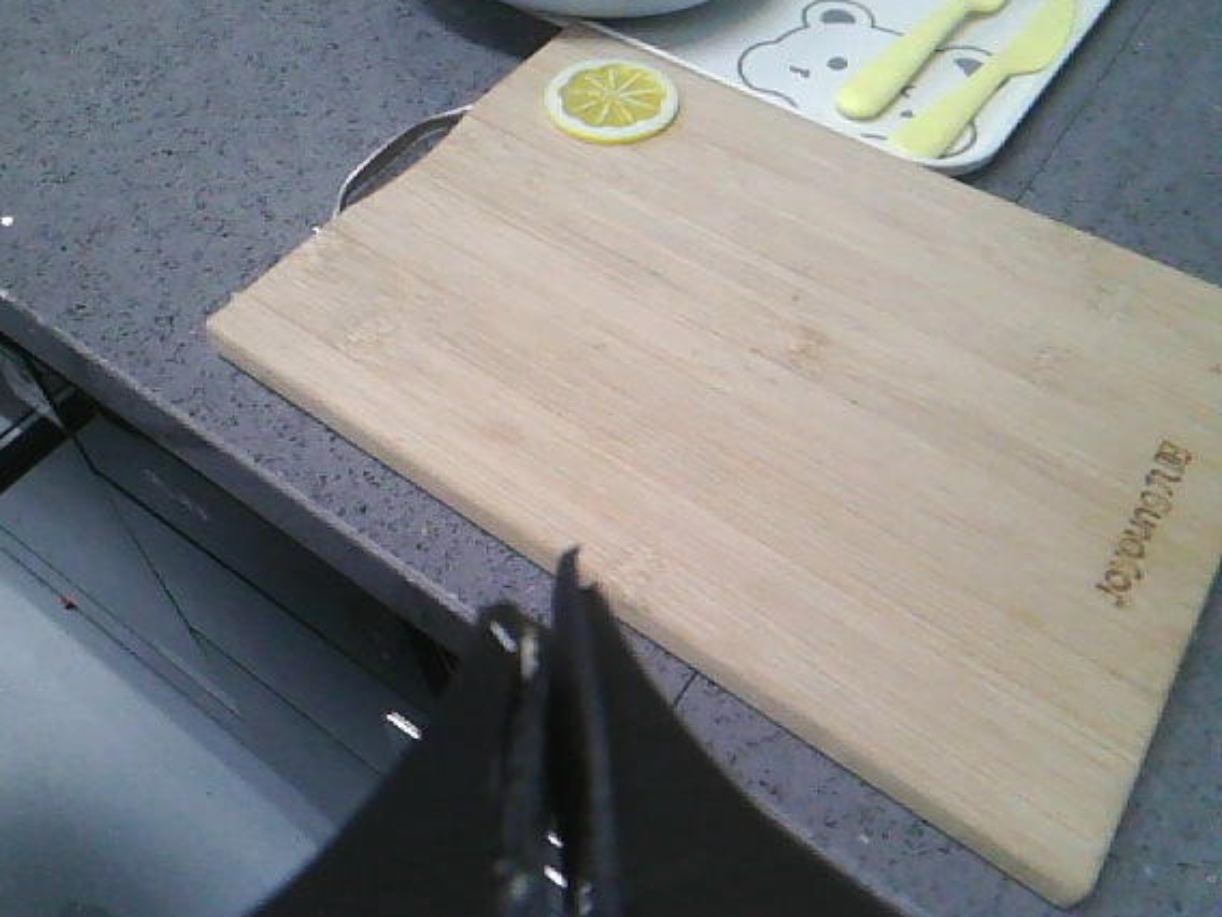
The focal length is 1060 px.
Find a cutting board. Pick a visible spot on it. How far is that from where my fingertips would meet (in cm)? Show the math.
Where the fingertips would meet: at (554, 681), depth ≈ 11.7 cm
Cutting board: at (773, 418), depth ≈ 36.2 cm
Ahead = object depth − fingertip depth = 36.2 − 11.7 = 24.5 cm
Right of the fingertips ≈ 8.1 cm
Down from the fingertips ≈ -2.2 cm
Distance = √(ahead² + right² + down²) = √(24.5² + 8.1² + (-2.2)²) = 25.9 cm
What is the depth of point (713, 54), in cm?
50.8
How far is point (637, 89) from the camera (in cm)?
46.6
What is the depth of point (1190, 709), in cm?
31.7
